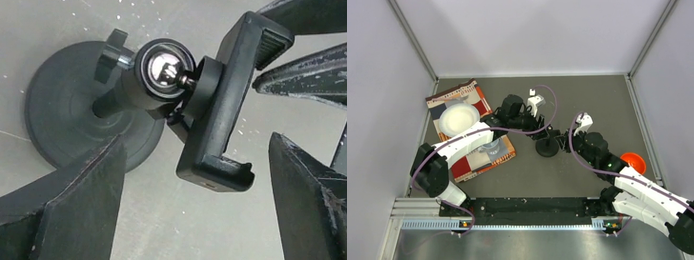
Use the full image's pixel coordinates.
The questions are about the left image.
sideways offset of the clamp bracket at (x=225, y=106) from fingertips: 1.1cm right.
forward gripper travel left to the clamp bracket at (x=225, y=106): 0.5cm.
